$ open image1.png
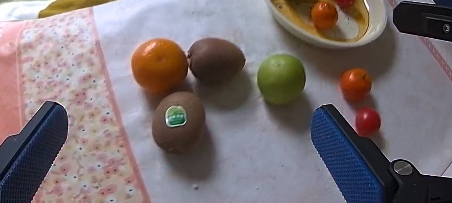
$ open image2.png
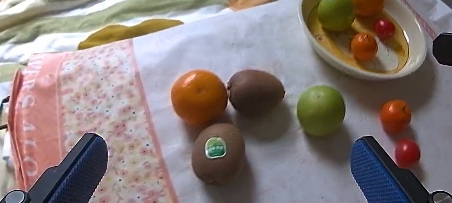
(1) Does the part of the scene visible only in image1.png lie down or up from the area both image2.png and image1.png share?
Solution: down
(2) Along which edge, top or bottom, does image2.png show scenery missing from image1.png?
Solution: top
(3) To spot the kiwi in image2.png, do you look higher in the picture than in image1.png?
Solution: no
